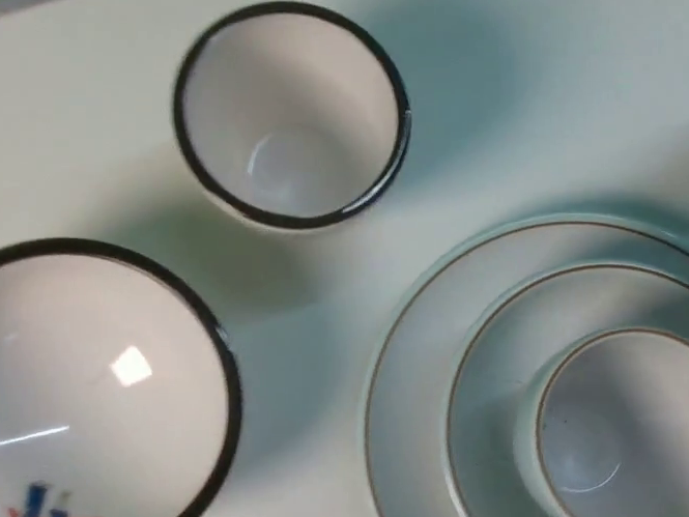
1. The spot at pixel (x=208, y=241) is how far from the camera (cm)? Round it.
39 cm
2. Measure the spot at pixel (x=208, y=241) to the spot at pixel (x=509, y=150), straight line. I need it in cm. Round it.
13 cm
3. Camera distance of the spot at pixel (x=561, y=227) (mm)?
380 mm
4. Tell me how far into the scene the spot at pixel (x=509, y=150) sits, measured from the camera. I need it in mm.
395 mm
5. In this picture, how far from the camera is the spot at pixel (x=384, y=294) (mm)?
384 mm
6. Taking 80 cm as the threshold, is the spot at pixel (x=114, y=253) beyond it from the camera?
Nope
